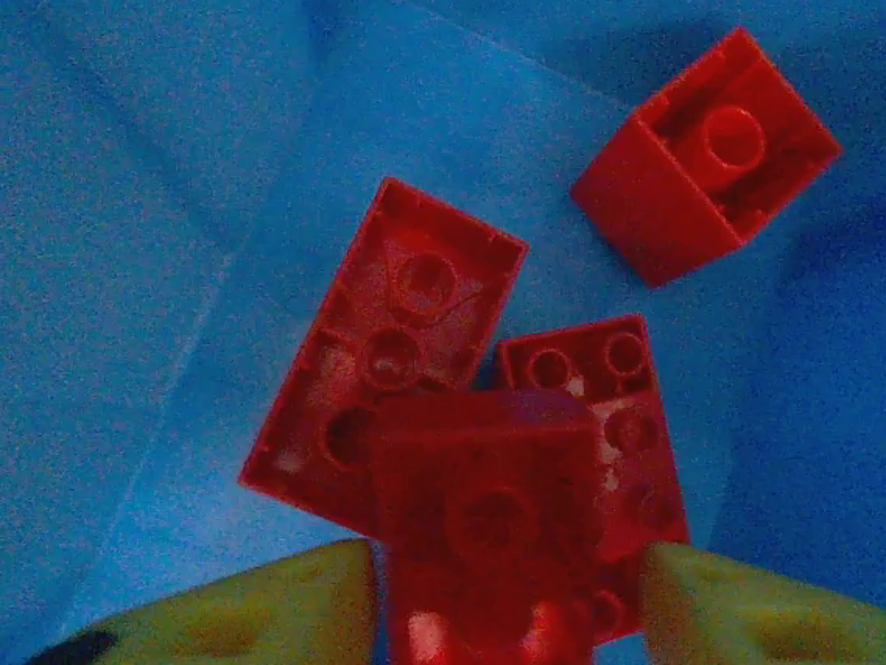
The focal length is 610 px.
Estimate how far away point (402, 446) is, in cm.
8.1
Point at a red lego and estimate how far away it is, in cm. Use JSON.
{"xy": [704, 164], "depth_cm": 11.4}
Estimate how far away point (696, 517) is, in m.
0.144
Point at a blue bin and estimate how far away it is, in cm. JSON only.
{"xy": [206, 133], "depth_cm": 10.3}
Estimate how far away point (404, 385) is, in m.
0.117
